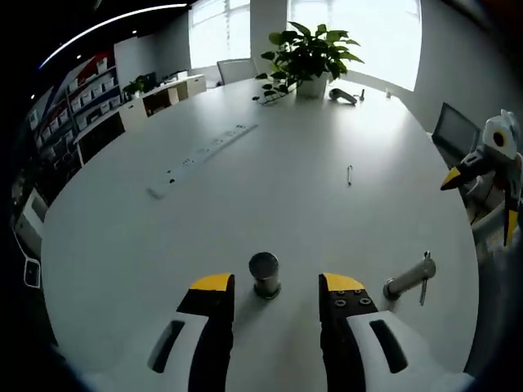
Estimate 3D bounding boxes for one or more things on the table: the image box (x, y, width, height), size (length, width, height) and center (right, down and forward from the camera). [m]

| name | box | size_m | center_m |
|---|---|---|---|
| metal cylinder | [249, 252, 32, 47] | [0.021, 0.021, 0.066] | [0.002, 0.069, 0.128] |

